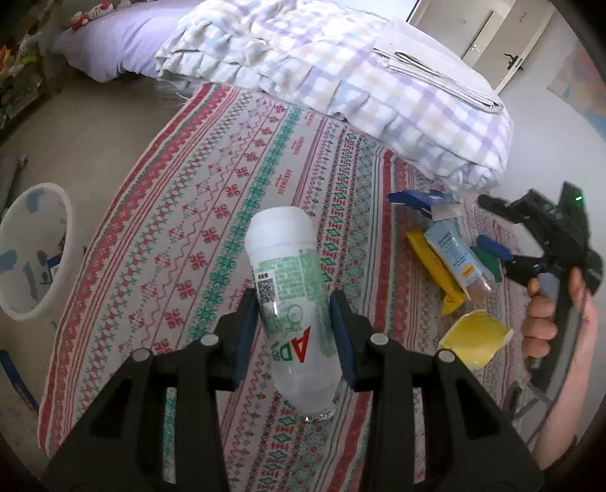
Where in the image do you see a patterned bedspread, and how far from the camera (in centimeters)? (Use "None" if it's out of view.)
(212, 211), 21.8cm

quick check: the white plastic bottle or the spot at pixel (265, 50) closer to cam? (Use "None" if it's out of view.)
The white plastic bottle

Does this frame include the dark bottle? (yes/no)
No

